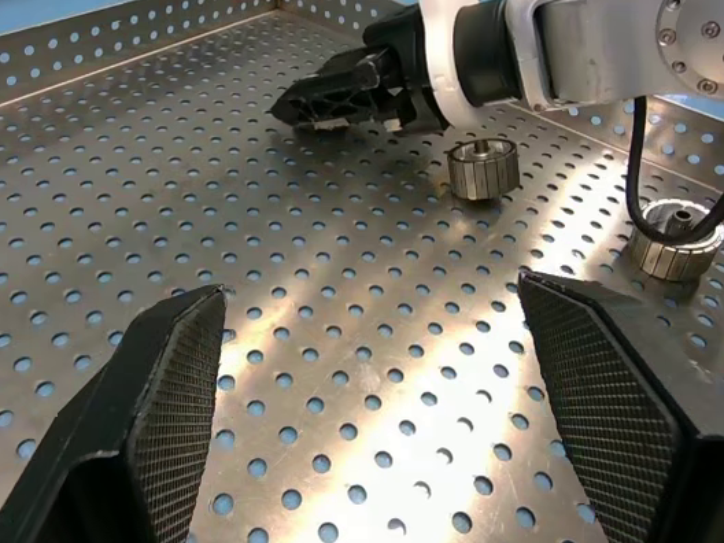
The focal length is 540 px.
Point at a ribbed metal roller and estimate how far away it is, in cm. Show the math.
Pixel: (483, 165)
Opposite edges: (449, 171), (518, 166)
Apparent size = sqrt((518 - 449)^2 + (171 - 166)^2) = 69 px
Real size: about 3.4 cm
Distance from the camera = focal length * real size / apparent size = 540 * 3.4 / 69 = 26.6 cm
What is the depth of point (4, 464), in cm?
16.5
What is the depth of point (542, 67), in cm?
22.8
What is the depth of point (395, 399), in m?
0.19
